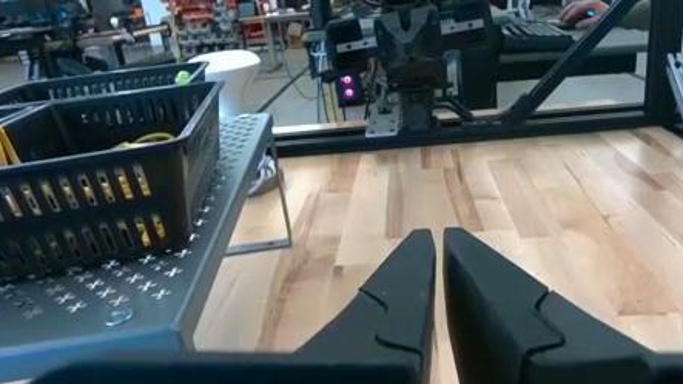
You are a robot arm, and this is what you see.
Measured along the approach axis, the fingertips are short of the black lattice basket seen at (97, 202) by 9.8 centimeters.
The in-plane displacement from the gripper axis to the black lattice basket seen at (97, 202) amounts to 13.8 centimeters left and 3.5 centimeters down.
